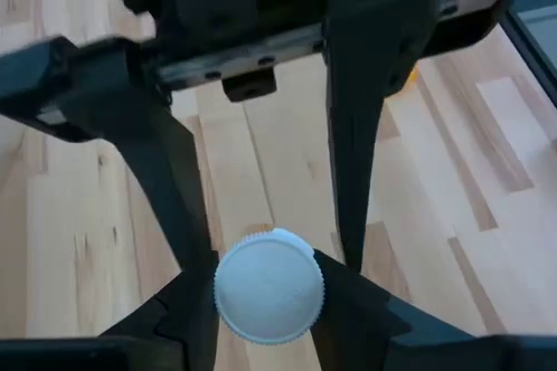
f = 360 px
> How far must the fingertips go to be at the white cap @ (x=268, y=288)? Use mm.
24
